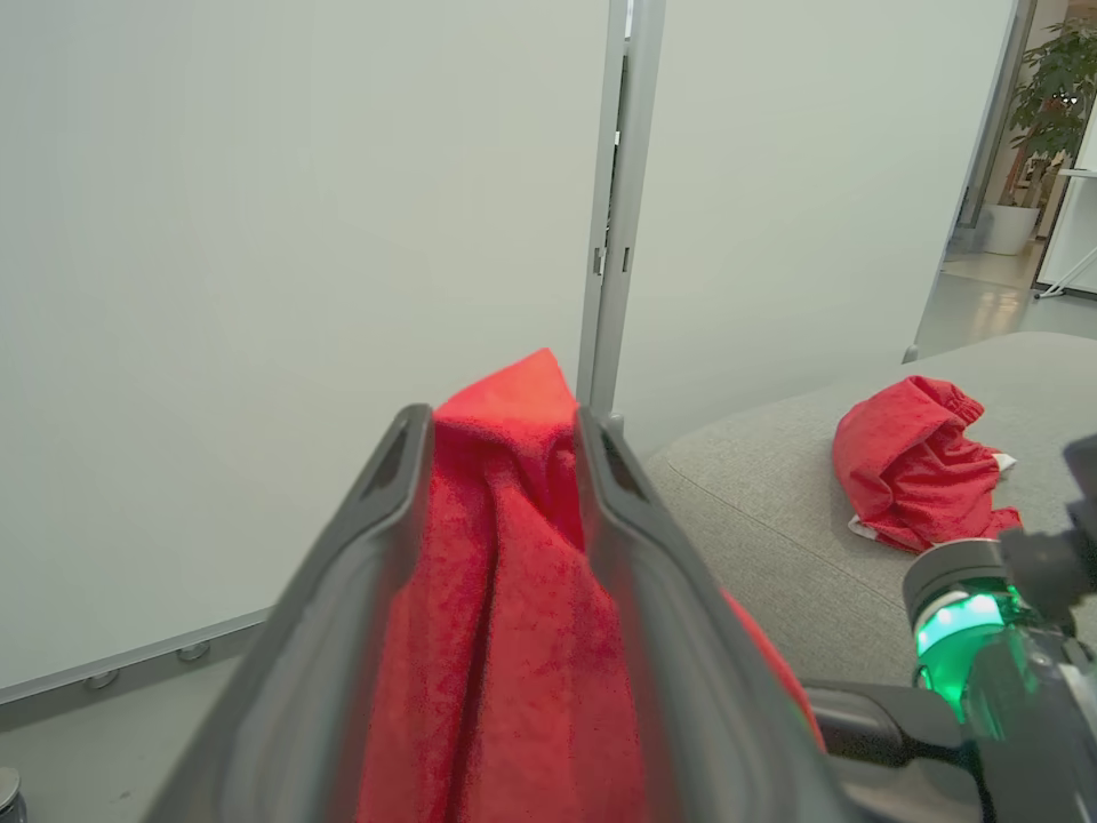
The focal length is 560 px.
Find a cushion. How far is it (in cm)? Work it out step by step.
Location: (913, 463)
Edges: (846, 497), (982, 444)
Size in pixels = √((982 - 846)² + (497 - 444)²) = 146 px
Actual size ≈ 10.9 cm
Distance = focal length · actual size / size in pixels = 560 · 10.9 / 146 = 41.8 cm
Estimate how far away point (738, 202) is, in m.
0.852
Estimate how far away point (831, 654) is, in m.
0.425
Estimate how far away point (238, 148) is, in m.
0.532
